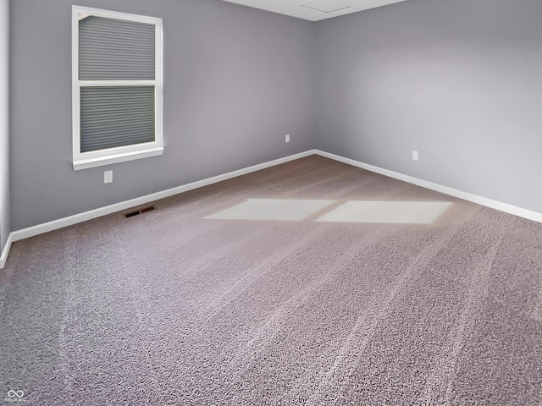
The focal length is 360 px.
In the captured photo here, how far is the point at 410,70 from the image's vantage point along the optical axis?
14.6 ft

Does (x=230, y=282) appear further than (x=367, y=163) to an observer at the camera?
No

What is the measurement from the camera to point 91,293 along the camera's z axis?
90.9 inches

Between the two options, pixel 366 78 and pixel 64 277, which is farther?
pixel 366 78

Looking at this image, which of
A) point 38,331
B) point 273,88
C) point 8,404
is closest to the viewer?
point 8,404

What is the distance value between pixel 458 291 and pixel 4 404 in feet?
8.28

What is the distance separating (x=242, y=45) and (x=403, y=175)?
2754 mm

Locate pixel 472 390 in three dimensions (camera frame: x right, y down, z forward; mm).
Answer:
(899, 838, 1587)

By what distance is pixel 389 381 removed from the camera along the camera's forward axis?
1.63m

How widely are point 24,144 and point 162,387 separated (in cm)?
246

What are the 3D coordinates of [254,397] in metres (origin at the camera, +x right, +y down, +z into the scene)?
(-0.07, 0.85, 1.55)

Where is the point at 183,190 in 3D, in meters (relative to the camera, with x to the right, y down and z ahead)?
(-1.06, -0.15, 4.31)

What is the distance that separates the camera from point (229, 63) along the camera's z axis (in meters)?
4.52

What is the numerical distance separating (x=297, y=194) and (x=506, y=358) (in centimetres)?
283

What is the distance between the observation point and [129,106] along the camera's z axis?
3.74 m

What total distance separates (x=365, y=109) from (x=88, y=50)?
11.8ft

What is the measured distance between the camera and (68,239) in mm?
3062

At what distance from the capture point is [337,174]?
510cm

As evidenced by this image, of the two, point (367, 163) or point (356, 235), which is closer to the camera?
point (356, 235)

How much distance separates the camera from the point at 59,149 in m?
3.18

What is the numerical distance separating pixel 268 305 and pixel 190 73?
9.87 feet

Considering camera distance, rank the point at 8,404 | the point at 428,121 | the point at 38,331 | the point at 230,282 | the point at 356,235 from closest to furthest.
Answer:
1. the point at 8,404
2. the point at 38,331
3. the point at 230,282
4. the point at 356,235
5. the point at 428,121

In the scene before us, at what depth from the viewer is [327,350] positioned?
1.83m
